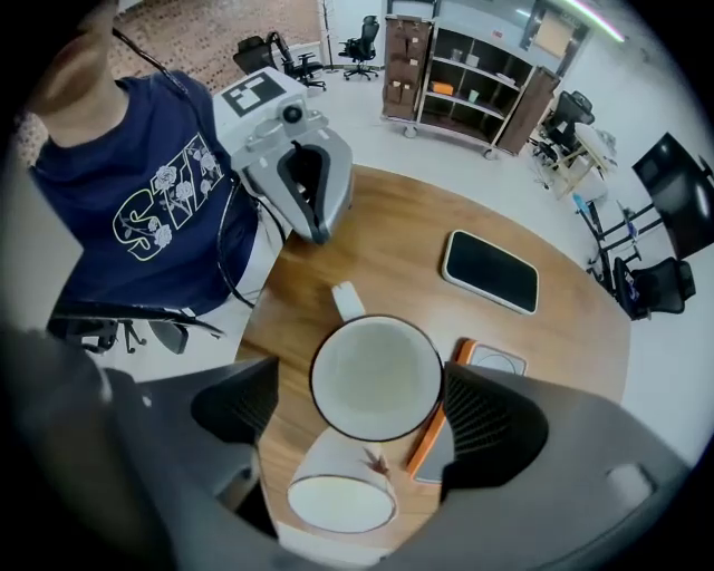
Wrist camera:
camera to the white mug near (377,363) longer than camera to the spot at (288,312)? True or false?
false
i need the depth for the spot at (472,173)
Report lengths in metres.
1.176 metres
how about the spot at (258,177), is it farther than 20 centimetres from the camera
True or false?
false
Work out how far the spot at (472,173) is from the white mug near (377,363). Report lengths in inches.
69.7 inches
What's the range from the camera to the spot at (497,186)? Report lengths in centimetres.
115.1 centimetres
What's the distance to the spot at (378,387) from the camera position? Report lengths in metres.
0.074 metres
